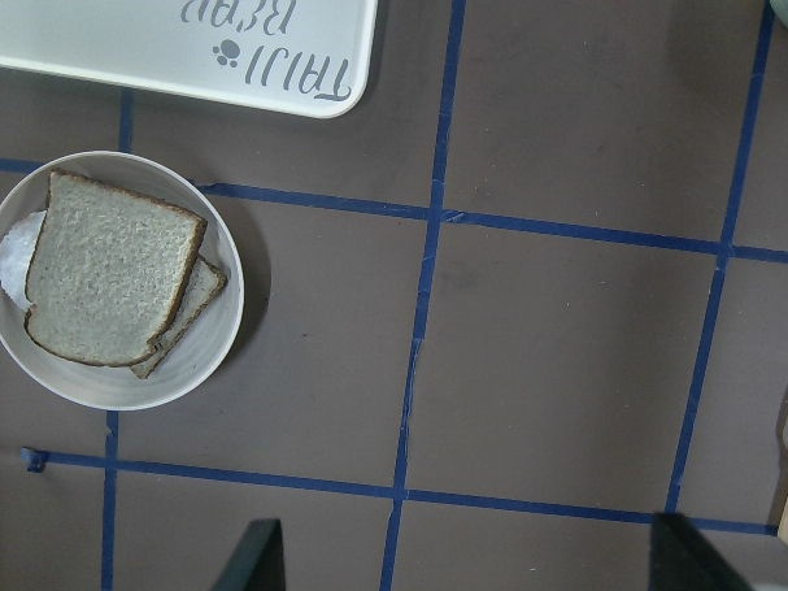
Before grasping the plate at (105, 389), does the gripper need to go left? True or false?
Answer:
true
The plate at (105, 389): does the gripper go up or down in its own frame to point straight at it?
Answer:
down
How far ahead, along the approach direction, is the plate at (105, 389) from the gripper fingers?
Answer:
around 0.320 meters
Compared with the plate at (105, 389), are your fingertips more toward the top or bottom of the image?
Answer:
bottom
